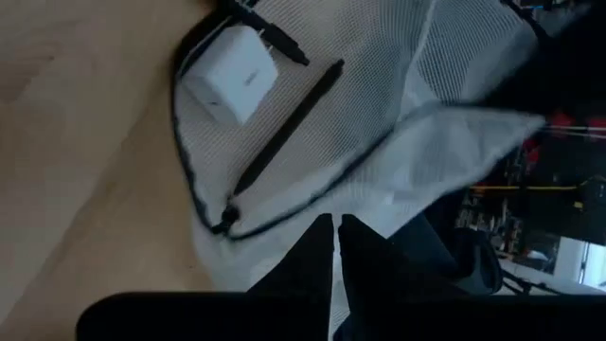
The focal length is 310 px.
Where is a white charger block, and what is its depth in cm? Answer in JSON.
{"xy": [220, 70], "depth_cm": 17.5}
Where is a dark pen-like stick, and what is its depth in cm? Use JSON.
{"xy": [331, 72], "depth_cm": 27.0}
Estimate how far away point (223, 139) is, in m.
0.21
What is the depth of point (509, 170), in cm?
217.2
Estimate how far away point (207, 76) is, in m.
0.17
